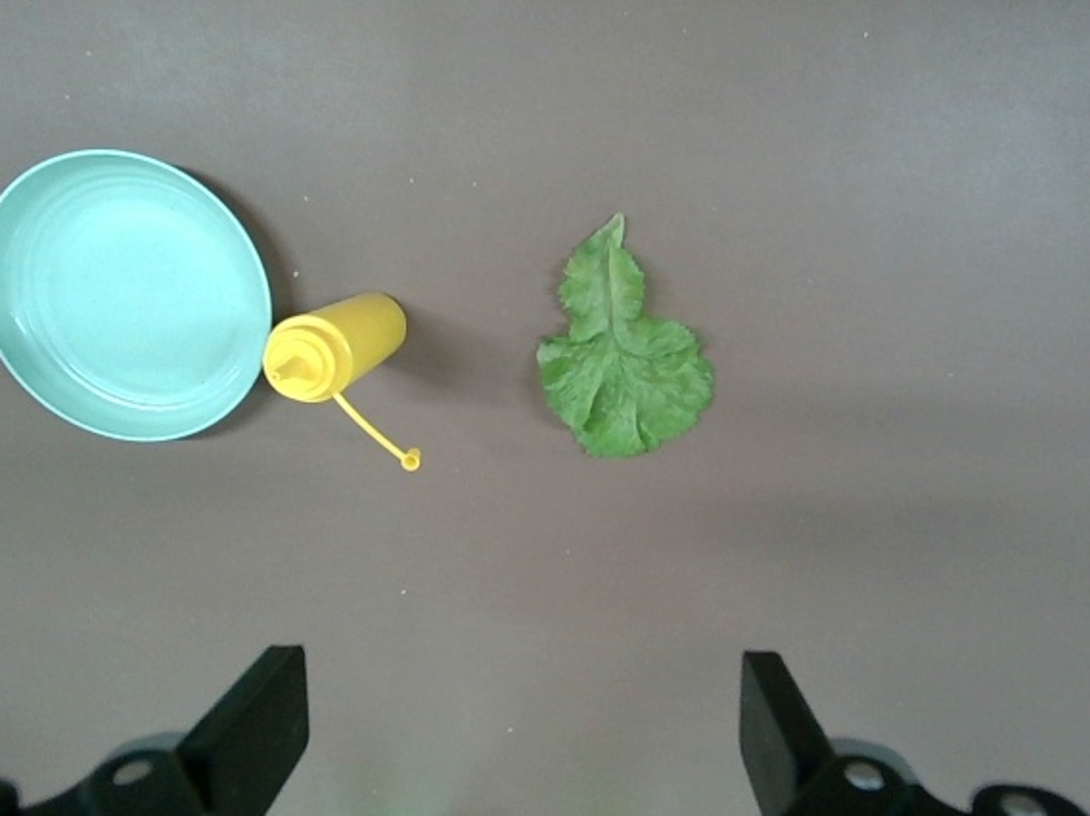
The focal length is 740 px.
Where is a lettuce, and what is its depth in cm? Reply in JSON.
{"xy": [623, 355], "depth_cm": 52.7}
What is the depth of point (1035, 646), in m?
0.60
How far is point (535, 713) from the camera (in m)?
0.61
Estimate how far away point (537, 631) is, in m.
0.59
